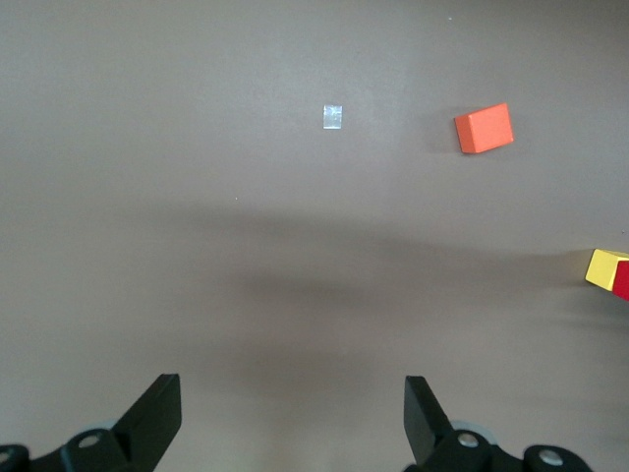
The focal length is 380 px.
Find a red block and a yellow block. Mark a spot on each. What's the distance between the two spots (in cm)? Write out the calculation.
Red block: pixel (484, 130), depth ~ 47.5 cm
Yellow block: pixel (601, 270), depth ~ 54.2 cm
Difference in the image plane ~ 27.0 cm
Depth difference = 54.2 - 47.5 = 6.7 cm
Distance = sqrt(difference in the image plane**2 + depth difference**2) = sqrt(27.0**2 + 6.7**2) = 27.8 cm
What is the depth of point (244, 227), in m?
0.547
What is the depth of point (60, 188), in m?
0.532
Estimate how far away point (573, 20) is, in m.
0.491
